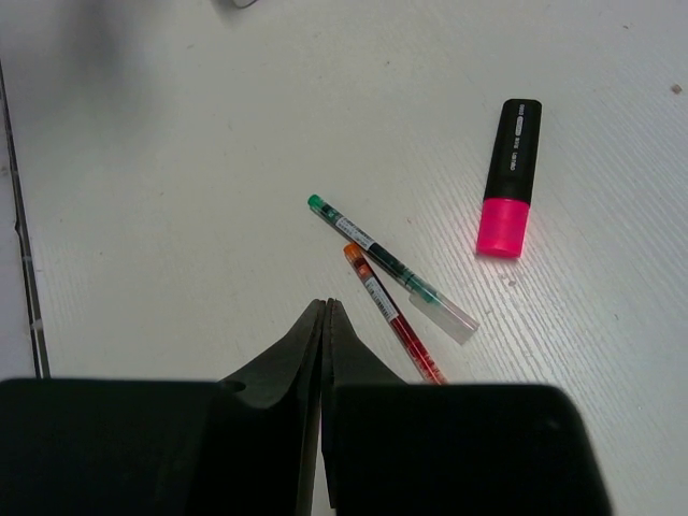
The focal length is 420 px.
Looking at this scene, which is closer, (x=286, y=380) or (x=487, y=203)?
(x=286, y=380)

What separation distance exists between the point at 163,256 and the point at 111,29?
0.861 feet

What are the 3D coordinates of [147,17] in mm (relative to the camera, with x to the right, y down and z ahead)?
(-192, -241, 406)

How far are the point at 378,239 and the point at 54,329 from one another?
274 millimetres

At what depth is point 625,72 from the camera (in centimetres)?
26.7

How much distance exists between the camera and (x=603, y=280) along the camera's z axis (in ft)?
0.79

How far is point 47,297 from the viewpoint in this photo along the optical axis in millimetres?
349

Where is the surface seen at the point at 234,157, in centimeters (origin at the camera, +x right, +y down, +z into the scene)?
(-8.7, -8.5, 33.3)

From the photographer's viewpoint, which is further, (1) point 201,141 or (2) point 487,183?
(1) point 201,141

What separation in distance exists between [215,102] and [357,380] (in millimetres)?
335

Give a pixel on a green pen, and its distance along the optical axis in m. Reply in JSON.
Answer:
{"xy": [387, 263], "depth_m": 0.272}

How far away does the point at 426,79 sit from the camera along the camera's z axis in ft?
1.00

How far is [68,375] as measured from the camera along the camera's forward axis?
323 millimetres

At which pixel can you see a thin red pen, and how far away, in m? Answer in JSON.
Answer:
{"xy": [392, 317], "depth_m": 0.264}

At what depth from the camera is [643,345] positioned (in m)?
0.23

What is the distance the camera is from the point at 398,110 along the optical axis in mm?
304

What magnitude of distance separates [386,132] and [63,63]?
1.164ft

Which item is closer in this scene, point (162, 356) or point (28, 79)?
point (162, 356)

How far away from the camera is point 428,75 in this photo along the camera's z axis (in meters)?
0.30
